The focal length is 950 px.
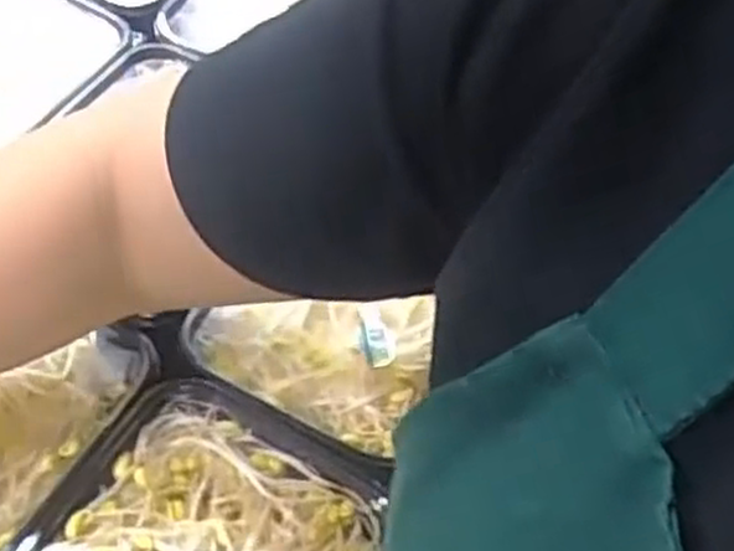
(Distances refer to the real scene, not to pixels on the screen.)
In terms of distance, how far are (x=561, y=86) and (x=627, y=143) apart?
0.019 metres

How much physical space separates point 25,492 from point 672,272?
0.277m

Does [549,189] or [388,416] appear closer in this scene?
[549,189]

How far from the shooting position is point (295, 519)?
38.6cm

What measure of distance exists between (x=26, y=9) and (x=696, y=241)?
0.458 meters

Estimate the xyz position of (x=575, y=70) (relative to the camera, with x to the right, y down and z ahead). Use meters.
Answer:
(0.044, -0.044, 0.211)

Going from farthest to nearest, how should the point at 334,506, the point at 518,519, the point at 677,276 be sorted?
the point at 334,506, the point at 518,519, the point at 677,276

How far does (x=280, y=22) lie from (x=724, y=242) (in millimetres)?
171

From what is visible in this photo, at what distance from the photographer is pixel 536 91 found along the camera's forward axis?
22.1cm

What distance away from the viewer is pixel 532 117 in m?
0.223

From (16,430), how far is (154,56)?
0.247m

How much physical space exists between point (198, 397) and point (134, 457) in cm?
3.9

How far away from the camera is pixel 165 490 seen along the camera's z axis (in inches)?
15.11

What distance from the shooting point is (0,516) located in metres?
0.364

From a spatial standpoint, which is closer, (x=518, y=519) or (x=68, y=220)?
(x=518, y=519)

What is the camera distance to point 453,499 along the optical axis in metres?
0.245

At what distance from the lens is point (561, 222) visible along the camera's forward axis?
220mm

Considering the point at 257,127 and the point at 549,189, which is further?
the point at 257,127

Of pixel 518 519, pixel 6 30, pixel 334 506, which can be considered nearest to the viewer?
pixel 518 519

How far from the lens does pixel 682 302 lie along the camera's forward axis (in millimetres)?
202

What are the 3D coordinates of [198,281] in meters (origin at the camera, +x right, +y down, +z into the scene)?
(-0.066, 0.002, 0.363)

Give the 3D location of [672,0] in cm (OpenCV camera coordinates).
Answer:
(6.1, -5.6, 20.2)

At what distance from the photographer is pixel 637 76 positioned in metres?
0.206
